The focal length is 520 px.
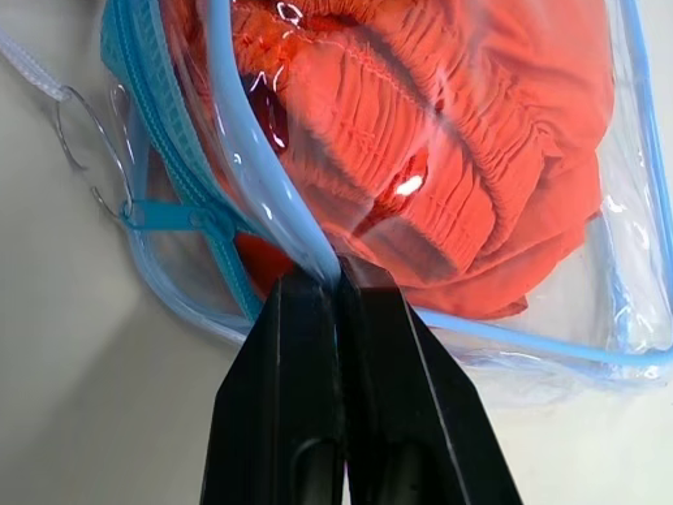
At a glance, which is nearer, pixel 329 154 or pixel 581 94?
pixel 329 154

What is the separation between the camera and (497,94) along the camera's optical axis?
13.1cm

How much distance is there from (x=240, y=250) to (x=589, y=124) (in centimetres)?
11.6

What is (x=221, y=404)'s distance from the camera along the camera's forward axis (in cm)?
6.5

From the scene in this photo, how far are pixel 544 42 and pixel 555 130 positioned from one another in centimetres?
2.6

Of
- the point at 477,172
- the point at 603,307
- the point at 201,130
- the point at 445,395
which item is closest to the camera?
the point at 445,395

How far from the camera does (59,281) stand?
101 millimetres

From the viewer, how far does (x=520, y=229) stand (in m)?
0.141

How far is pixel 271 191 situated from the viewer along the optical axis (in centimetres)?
8.7

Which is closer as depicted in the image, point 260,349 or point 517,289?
point 260,349

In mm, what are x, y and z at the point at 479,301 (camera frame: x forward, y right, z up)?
(143, 38, -13)

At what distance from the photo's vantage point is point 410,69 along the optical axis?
11.3 centimetres

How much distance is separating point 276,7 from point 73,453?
0.095m

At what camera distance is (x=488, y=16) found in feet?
0.436

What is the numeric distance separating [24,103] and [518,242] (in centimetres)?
12.5

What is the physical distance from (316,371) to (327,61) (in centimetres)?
6.4

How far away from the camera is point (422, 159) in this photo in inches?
4.51

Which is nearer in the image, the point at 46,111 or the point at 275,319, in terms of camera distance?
the point at 275,319

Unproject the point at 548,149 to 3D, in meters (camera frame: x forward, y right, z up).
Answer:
(0.146, 0.059, 0.029)

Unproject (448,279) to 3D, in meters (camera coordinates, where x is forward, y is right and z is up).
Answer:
(0.132, 0.028, -0.007)

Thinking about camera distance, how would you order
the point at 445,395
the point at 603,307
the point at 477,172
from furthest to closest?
the point at 603,307 → the point at 477,172 → the point at 445,395

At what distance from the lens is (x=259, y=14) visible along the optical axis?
0.098m

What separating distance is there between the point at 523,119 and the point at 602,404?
11.8cm
